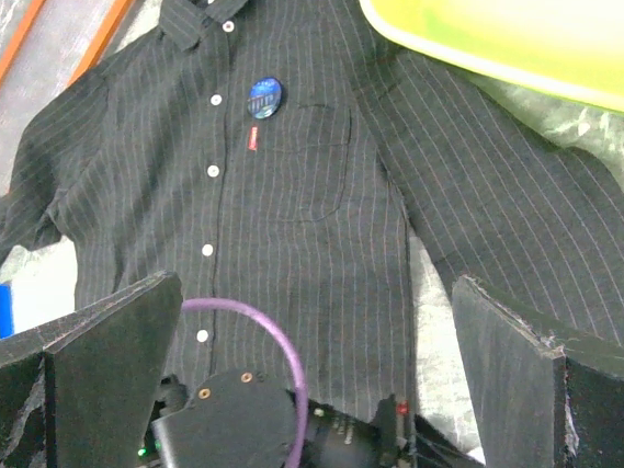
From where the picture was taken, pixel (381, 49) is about 0.41m away.
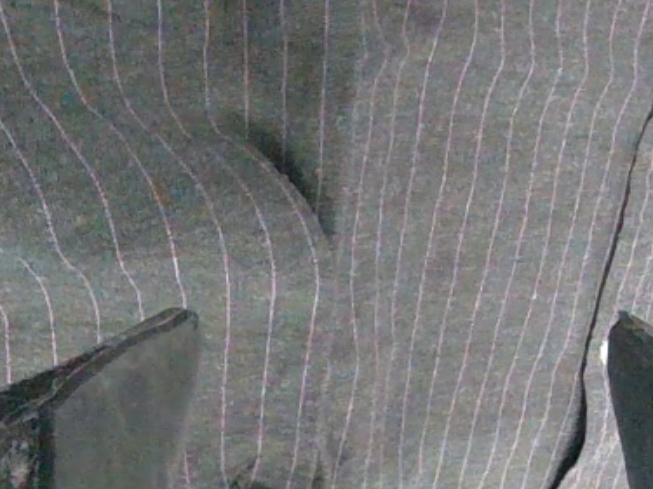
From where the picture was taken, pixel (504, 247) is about 0.27m away.
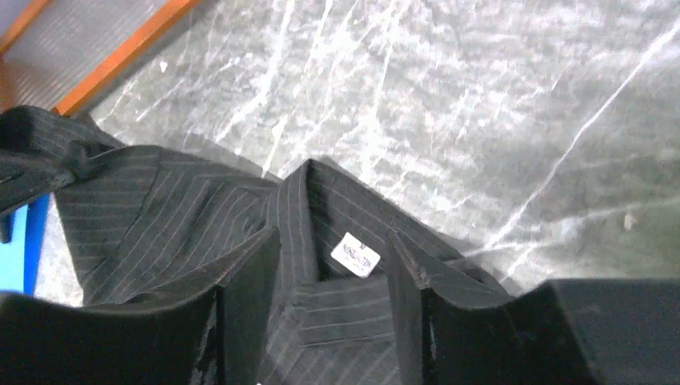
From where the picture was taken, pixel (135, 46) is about 0.37m away.
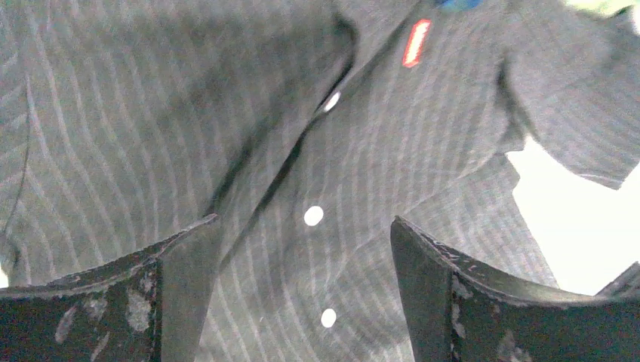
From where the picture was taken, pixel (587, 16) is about 0.31m away.
